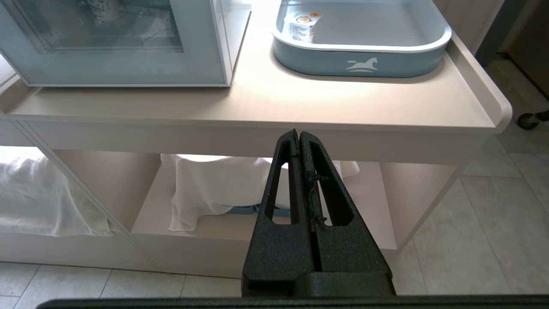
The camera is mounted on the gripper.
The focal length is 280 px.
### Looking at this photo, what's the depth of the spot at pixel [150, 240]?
909 mm.

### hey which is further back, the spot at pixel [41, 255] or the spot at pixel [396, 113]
The spot at pixel [41, 255].

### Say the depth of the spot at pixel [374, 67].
508 mm.

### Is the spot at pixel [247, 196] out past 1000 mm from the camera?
No.

